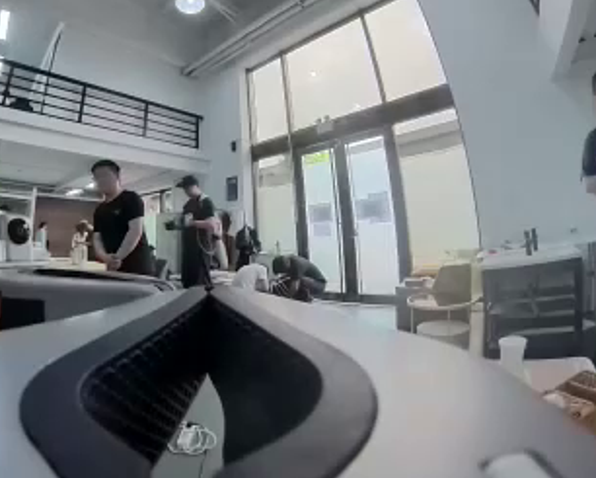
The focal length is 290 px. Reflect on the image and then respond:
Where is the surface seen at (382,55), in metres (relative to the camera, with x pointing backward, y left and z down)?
(-3.882, -1.397, -2.583)

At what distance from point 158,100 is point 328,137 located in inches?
134.09

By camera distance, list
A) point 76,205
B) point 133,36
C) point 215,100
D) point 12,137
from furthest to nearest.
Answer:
1. point 76,205
2. point 215,100
3. point 133,36
4. point 12,137

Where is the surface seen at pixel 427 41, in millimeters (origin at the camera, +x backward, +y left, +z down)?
(-3488, -1952, -2524)

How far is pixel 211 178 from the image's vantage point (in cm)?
572.6

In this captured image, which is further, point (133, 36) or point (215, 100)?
point (215, 100)

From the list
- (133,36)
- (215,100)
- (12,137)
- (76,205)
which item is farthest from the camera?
(76,205)

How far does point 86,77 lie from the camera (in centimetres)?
366.8

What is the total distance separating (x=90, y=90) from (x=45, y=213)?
5133 millimetres

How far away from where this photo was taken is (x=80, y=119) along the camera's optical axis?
366.4 cm

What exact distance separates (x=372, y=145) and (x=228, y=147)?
276.0 cm

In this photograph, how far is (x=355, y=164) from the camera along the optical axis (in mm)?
4375

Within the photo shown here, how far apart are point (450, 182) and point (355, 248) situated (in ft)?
5.11

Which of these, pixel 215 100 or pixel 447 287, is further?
pixel 215 100

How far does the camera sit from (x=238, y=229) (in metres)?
5.00

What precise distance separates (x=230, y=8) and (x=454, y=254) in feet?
17.71

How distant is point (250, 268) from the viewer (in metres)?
3.97

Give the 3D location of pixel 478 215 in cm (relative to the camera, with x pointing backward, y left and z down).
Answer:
(-330.8, -203.5, -16.6)

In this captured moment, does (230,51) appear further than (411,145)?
Yes

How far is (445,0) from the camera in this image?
3.03m

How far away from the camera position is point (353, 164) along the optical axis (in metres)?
4.38

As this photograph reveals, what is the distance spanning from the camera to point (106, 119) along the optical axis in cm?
405.9

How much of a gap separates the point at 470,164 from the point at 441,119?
75.9 centimetres
